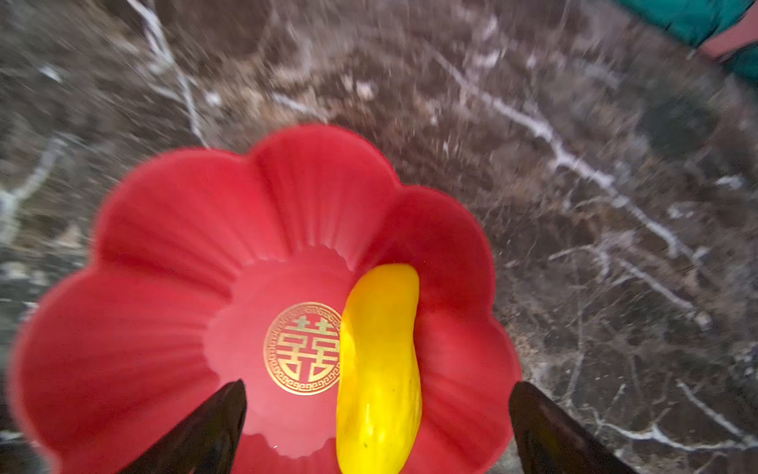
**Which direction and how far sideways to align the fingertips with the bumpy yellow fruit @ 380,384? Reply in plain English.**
Roughly 0.4 centimetres to the right.

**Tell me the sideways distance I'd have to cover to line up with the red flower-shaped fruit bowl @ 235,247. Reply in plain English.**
Roughly 9.2 centimetres to the left.

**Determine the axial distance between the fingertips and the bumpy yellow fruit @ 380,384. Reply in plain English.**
Around 3.3 centimetres forward.

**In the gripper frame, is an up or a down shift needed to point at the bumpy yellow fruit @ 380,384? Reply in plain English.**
For pointing at the bumpy yellow fruit @ 380,384, the required vertical shift in the gripper frame is down.

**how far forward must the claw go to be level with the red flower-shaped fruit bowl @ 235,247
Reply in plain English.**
The red flower-shaped fruit bowl @ 235,247 is 9.7 centimetres ahead.

